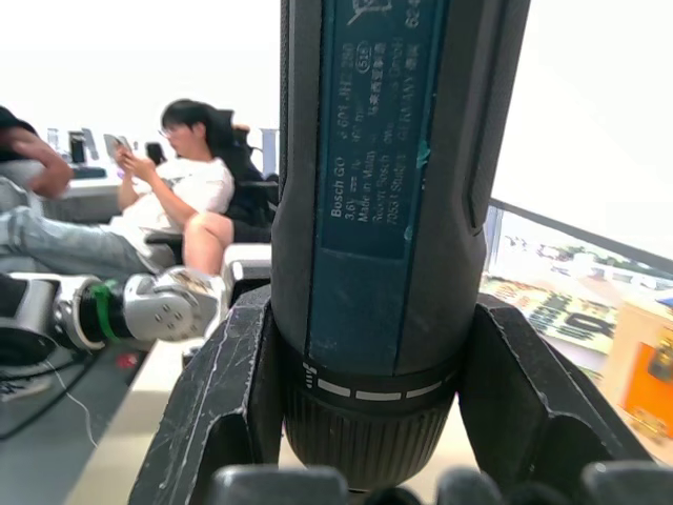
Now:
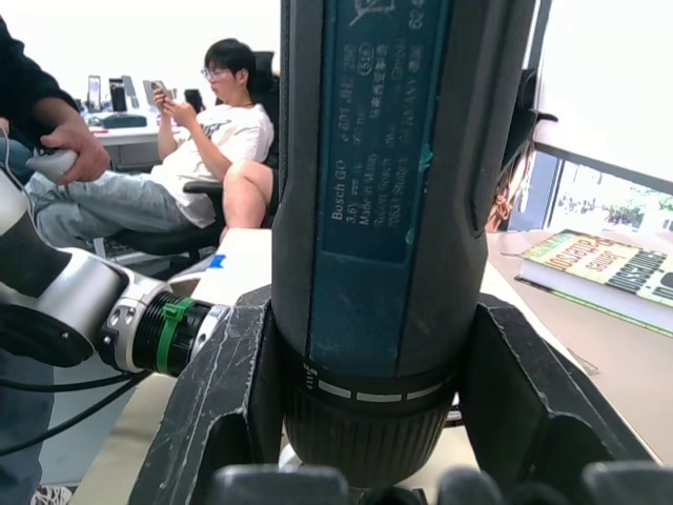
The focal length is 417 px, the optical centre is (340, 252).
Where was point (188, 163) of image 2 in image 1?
[149, 215]
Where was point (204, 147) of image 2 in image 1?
[166, 199]
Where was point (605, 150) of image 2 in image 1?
[532, 201]
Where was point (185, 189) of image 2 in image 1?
[146, 240]
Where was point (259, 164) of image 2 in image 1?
[219, 216]
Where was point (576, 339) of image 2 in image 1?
hidden
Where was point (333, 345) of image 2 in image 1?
on the gripper
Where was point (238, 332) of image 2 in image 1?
on the gripper
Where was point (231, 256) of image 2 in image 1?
hidden
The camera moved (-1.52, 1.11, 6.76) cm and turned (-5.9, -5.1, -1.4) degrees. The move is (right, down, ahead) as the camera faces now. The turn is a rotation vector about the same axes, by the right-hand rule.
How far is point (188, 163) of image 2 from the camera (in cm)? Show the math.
Same point in image 1: (149, 215)
Lens distortion: small
Without the rotation = (149, 215) rotated by (5.9, 5.1, 1.4) degrees = (191, 169)
Parallax in y = 169 - 163 = 6 px, too small to triangulate
Estimated depth ≈ 155.9 cm
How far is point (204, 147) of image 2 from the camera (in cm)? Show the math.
Same point in image 1: (166, 199)
Lens distortion: small
Without the rotation = (166, 199) rotated by (5.9, 5.1, 1.4) degrees = (207, 153)
Parallax in y = 153 - 147 = 6 px, too small to triangulate
Estimated depth ≈ 145.9 cm
